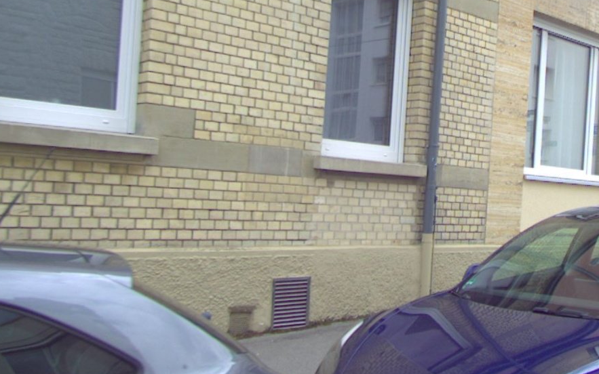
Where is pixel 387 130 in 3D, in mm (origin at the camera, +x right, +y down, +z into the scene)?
(940, -579, 7113)

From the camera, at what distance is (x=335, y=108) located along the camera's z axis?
6716 millimetres

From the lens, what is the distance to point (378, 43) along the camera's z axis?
700 cm

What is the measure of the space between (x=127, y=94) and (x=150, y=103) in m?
0.30

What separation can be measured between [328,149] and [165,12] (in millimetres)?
2017

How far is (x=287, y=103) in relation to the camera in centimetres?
603

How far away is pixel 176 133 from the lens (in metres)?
5.46

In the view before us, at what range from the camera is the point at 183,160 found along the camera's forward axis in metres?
5.51

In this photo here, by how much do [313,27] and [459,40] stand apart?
1.92 m

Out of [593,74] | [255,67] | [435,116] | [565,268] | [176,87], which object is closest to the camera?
[565,268]

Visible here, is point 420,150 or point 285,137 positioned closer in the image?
point 285,137

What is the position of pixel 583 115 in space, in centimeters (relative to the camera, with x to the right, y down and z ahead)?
(401, -97, 909)

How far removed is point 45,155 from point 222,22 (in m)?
1.70

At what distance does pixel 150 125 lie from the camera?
535 cm

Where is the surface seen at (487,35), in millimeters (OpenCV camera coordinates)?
(2125, -1650, 7412)

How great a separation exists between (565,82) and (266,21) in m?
4.90

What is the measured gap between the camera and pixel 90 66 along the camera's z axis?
5.40 meters

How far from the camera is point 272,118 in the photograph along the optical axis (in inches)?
235

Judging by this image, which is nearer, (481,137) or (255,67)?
(255,67)

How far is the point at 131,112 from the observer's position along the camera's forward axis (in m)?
5.52

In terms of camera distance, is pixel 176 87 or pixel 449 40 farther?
pixel 449 40

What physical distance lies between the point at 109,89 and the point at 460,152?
3.72 m

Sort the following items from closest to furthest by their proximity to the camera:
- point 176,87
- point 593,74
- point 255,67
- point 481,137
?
point 176,87, point 255,67, point 481,137, point 593,74
